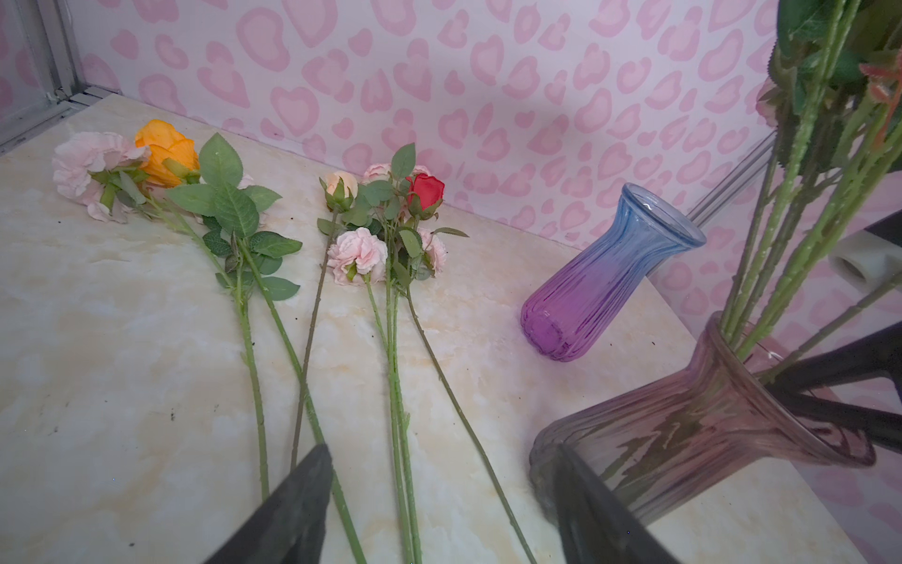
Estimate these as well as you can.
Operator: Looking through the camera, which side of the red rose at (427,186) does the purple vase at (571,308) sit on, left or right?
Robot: Right.
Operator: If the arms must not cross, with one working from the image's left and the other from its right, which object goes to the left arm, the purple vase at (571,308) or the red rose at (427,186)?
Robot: The red rose.
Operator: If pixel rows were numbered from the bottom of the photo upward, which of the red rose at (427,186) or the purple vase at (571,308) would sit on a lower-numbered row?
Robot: The purple vase.
